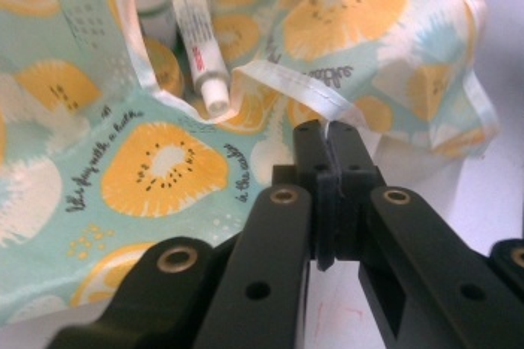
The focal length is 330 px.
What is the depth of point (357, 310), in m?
0.174
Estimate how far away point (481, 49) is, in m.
0.297
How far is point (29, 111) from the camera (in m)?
0.155
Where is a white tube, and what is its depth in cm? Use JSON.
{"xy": [199, 51], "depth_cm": 18.5}
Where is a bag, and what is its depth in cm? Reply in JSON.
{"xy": [163, 169], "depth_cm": 17.0}
